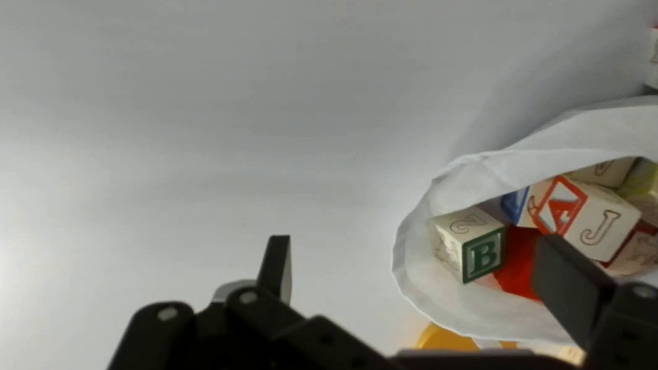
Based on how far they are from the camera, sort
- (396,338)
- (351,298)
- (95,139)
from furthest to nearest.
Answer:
(396,338) → (351,298) → (95,139)

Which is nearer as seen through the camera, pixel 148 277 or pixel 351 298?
pixel 148 277

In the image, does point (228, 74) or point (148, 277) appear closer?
point (228, 74)

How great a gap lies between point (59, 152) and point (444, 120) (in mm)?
203

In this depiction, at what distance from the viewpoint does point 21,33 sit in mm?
207

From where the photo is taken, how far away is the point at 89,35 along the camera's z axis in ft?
0.688

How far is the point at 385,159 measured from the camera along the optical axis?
0.254m

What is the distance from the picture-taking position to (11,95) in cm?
22.0

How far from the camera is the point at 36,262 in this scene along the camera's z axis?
26.7cm

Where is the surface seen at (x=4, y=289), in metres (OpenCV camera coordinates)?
(-0.198, 0.064, 0.275)

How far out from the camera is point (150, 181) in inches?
9.67

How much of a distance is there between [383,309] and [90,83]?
22.1 cm

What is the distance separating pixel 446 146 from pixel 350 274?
0.334 ft

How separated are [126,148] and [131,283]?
91mm

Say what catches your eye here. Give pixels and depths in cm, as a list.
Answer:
- white bag (486, 174): 23.4 cm

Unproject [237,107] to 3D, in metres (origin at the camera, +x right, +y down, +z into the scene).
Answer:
(-0.046, -0.039, 0.231)

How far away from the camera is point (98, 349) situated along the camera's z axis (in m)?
0.301

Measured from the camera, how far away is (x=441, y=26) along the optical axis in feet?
0.733
